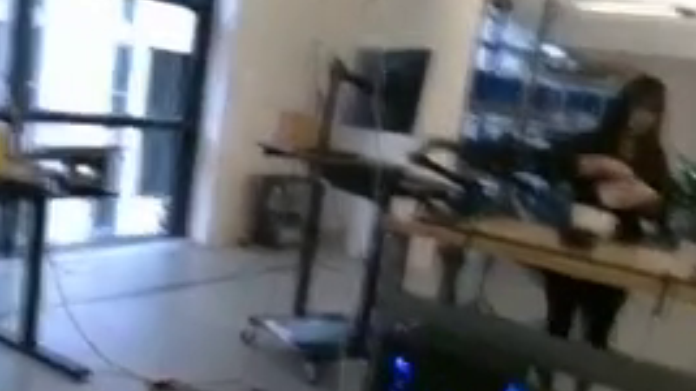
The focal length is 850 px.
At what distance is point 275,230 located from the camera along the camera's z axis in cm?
643.6

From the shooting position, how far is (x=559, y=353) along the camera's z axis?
2.97 m

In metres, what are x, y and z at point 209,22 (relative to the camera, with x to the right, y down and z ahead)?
(-0.974, -1.187, 5.950)

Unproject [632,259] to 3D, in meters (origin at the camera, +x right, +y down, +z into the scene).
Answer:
(0.933, 0.223, 2.976)

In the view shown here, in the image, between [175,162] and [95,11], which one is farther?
[175,162]

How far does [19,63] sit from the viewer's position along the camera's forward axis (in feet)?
15.98

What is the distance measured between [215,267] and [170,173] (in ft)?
2.67

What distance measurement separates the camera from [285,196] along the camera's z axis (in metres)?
6.48

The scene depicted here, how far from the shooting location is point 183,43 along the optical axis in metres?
5.84

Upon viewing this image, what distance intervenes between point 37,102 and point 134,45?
814mm

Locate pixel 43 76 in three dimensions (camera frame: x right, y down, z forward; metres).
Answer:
(-1.843, -0.717, 5.015)

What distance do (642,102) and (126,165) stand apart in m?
3.32

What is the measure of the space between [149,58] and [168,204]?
101.7 cm

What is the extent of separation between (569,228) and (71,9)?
335.3 centimetres

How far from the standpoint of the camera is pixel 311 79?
6510 mm

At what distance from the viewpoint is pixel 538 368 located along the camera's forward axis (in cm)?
293.9

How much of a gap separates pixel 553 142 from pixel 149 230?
316.6cm

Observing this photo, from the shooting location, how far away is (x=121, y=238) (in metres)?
5.61

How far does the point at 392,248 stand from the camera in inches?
142.24
